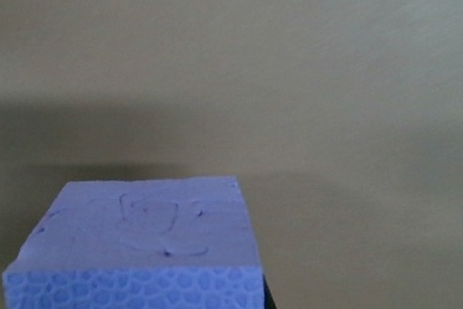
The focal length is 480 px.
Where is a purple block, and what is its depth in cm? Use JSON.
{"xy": [135, 282], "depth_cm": 10.6}
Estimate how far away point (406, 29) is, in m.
0.217
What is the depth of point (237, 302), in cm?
10.6
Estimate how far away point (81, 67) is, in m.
0.238
